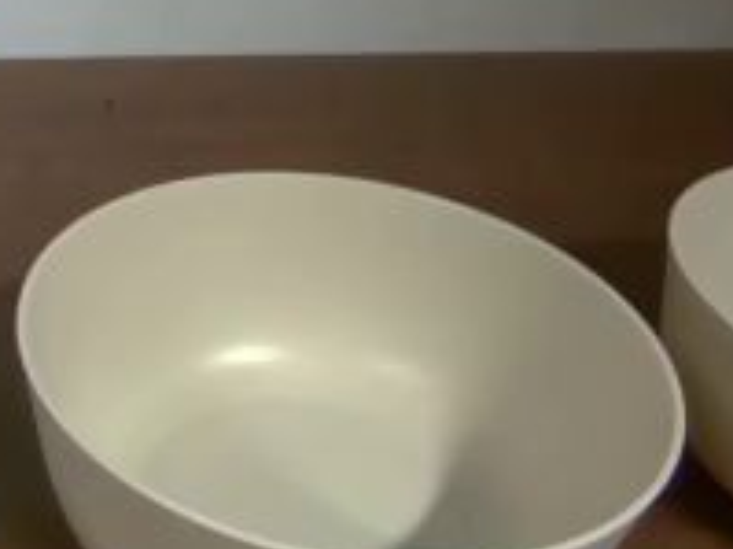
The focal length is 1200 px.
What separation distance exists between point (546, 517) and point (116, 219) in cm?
14.4

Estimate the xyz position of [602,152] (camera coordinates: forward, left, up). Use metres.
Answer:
(0.605, -0.106, 0.058)

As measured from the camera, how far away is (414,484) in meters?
0.38

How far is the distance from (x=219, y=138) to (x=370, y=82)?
0.377ft

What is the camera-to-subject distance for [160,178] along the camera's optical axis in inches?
20.15

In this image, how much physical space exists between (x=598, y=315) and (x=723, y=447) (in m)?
0.06

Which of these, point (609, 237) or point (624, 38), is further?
point (624, 38)

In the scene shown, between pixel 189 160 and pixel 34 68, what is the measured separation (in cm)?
12.3

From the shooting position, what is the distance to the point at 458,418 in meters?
0.39

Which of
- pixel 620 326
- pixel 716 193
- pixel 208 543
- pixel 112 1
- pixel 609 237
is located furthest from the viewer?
pixel 112 1

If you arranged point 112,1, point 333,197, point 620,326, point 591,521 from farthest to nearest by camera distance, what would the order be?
1. point 112,1
2. point 333,197
3. point 620,326
4. point 591,521

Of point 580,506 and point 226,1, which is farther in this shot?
point 226,1

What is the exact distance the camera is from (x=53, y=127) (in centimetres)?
53.8

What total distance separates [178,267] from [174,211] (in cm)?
1.9

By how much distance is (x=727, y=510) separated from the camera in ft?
1.29

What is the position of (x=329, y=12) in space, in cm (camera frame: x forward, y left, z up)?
(65.8, 2.1, 14.2)

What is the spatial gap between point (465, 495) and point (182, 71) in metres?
0.32

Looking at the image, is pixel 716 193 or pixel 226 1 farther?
pixel 226 1

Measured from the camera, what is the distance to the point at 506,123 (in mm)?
619

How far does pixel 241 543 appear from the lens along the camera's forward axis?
250 millimetres

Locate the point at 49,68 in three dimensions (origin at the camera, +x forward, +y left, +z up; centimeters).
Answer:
(59.6, 16.1, 10.6)

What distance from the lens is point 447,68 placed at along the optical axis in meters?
0.67

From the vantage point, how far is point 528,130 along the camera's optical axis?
614mm
